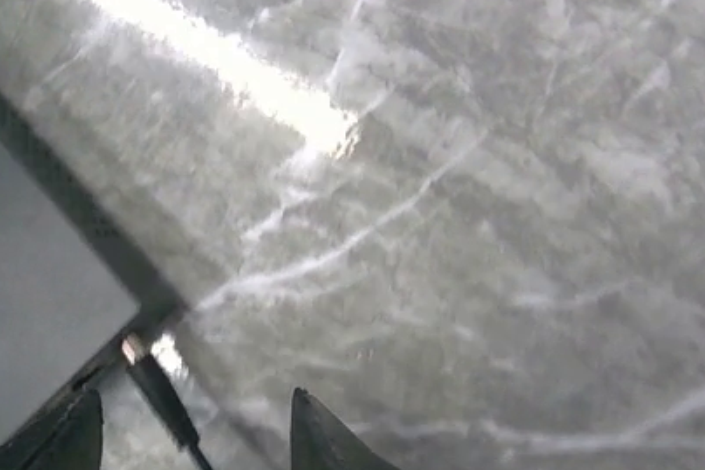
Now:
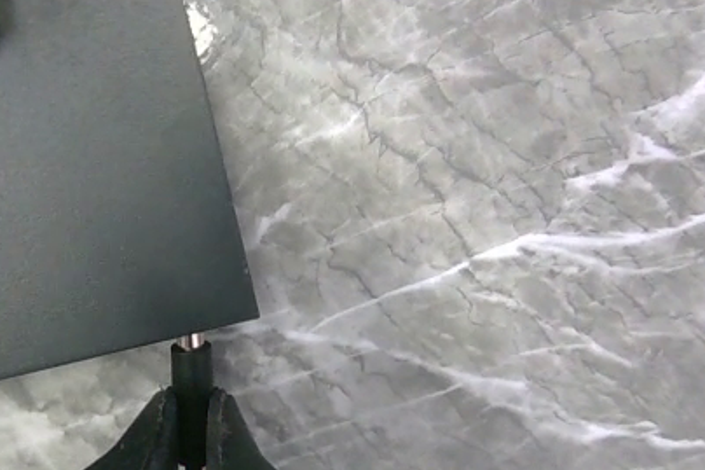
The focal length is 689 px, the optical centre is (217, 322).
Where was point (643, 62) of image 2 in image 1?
[263, 134]
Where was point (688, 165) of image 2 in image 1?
[330, 198]
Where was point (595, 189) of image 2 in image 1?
[263, 238]
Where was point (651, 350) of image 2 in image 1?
[362, 352]
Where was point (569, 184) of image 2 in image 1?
[243, 239]
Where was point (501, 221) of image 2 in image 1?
[203, 279]
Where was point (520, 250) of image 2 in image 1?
[225, 297]
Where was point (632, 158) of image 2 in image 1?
[283, 205]
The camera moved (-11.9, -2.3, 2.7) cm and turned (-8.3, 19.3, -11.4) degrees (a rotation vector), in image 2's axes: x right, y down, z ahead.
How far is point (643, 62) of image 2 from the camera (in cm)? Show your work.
Match in image 1: (263, 134)
Lens distortion: small
Corrected for the turn = (263, 134) rotated by (8.3, -19.3, 11.4) degrees = (74, 5)
Parallax in x = 74 - 643 = -569 px
Pixels from centre = 74 - 217 = -143 px
Depth = (focal length · move right - pixels from centre · move ahead) / parallax = (689 · (-11.9) - (-143) · 2.7) / (-569) = (-8199.1 - (-386.1)) / (-569) = -7813 / (-569) = 13.7 cm
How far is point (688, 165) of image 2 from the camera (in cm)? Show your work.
Match in image 1: (330, 198)
Lens distortion: too large to triangulate
Estimated depth ≈ 14.2 cm
